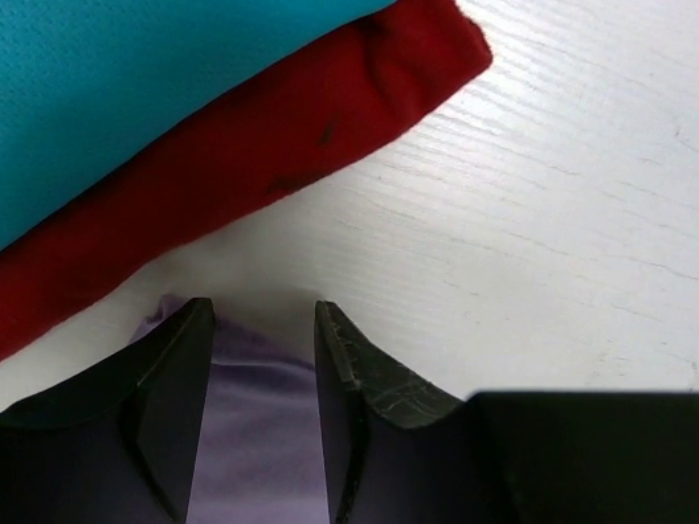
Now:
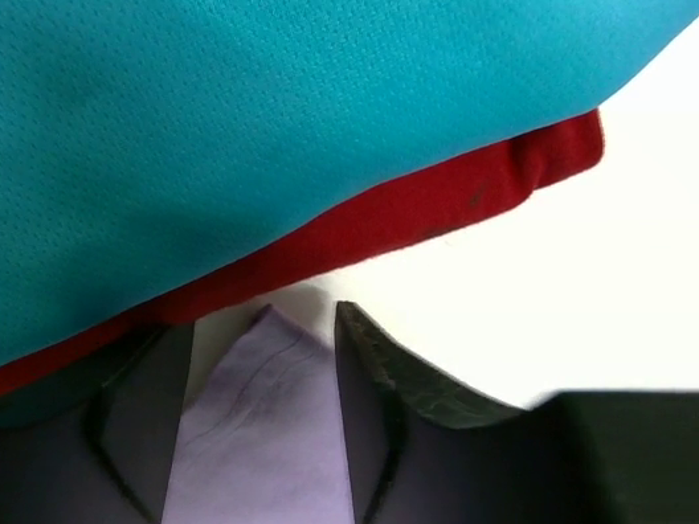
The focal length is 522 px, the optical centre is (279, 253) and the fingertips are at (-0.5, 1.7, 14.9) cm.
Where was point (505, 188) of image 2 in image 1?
[367, 116]
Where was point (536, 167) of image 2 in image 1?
[399, 83]
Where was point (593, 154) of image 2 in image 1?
[474, 56]
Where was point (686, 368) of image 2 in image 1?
out of view
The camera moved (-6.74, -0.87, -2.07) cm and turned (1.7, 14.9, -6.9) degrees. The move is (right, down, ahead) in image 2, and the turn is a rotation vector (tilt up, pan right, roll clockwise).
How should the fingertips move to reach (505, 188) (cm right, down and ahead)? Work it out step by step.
Match in image 1: (367, 116)
Lens distortion: small
Without the rotation = (367, 116) rotated by (-1.7, -14.9, 6.9) degrees = (245, 137)
Parallax in x = 245 - 505 = -260 px
Pixels from centre = 245 - 279 = -34 px
Depth = (focal length * move right - pixels from centre * move ahead) / parallax = (522 * (-6.74) - (-34) * (-2.07)) / (-260) = (-3518.28 - 70.38) / (-260) = -3588.66 / (-260) = 13.8 cm
Right of the camera = (x - centre x) * depth / focal length = (505 - 279) * 13.8 / 522 = 6.0 cm
Down from the camera = (y - centre y) * depth / focal length = (188 - 253) * 13.8 / 522 = -1.7 cm
Offset = (right, down, depth) - fingertips = (6.0, -1.7, 13.8) - (-0.5, 1.7, 14.9) = (6.5, -3.4, -1.1) cm
Would the fingertips close on that exact spot? no
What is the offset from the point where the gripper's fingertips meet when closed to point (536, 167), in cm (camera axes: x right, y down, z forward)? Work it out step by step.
Match in image 1: (399, 83)
Lens distortion: small
Without the rotation = (399, 83) rotated by (-1.7, -14.9, 6.9) degrees = (279, 112)
Parallax in x = 279 - 536 = -257 px
Pixels from centre = 279 - 279 = 0 px
Depth = (focal length * move right - pixels from centre * move ahead) / parallax = (522 * (-6.74) - 0 * (-2.07)) / (-257) = (-3518.28 - 0) / (-257) = -3518.28 / (-257) = 13.7 cm
Right of the camera = (x - centre x) * depth / focal length = (536 - 279) * 13.7 / 522 = 6.7 cm
Down from the camera = (y - centre y) * depth / focal length = (167 - 253) * 13.7 / 522 = -2.3 cm
Offset = (right, down, depth) - fingertips = (6.7, -2.3, 13.7) - (-0.5, 1.7, 14.9) = (7.2, -4.0, -1.2) cm
Would the fingertips close on that exact spot? no
